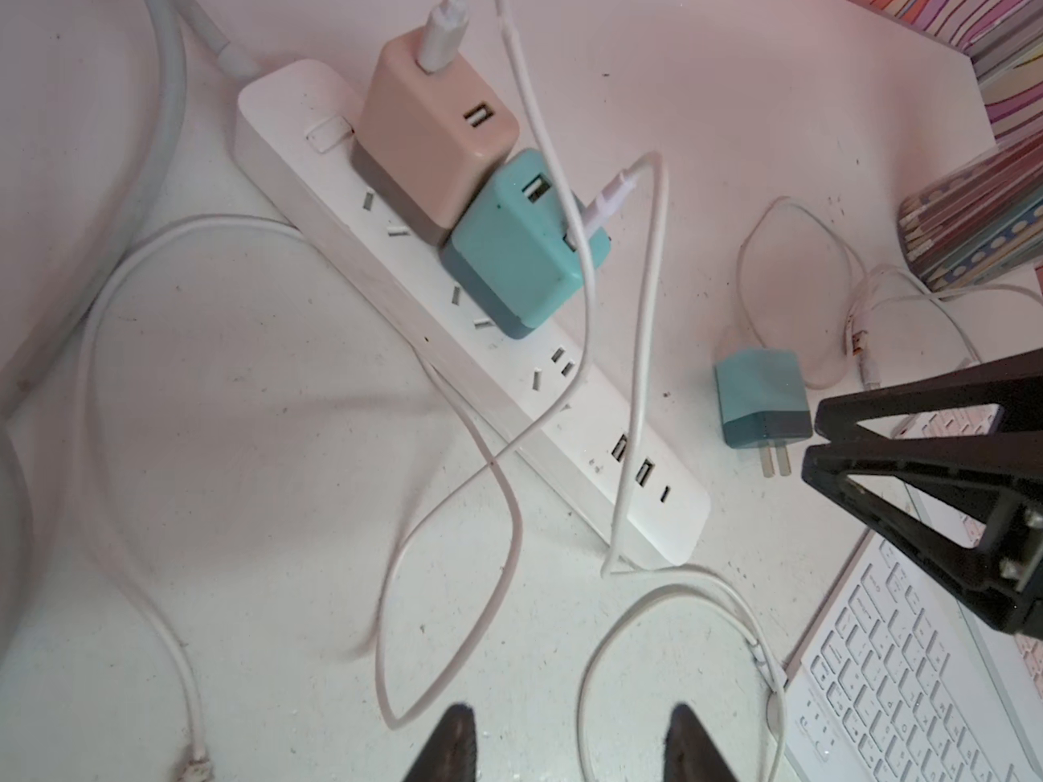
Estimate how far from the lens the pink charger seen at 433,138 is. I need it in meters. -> About 0.162 meters.
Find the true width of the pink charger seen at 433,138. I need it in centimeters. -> 5.0 centimeters, roughly.
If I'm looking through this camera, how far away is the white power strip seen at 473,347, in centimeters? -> Around 19.7 centimeters.
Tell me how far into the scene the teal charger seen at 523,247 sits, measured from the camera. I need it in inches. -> Around 6.6 inches.
